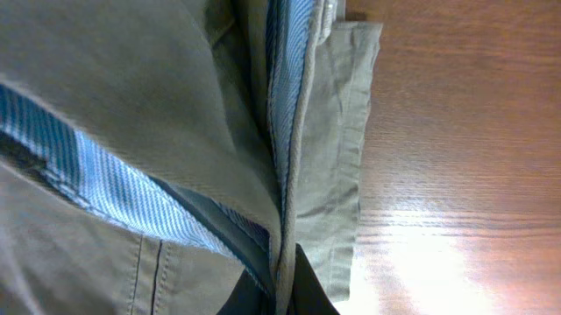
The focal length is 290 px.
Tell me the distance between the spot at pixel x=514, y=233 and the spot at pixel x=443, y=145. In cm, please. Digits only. 14.3
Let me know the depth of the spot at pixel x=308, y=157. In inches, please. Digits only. 9.4
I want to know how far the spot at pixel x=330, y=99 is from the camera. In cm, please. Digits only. 22.9
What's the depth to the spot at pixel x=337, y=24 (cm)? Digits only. 21.4
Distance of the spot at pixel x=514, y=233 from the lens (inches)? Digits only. 11.8
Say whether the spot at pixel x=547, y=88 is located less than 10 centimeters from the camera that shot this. no
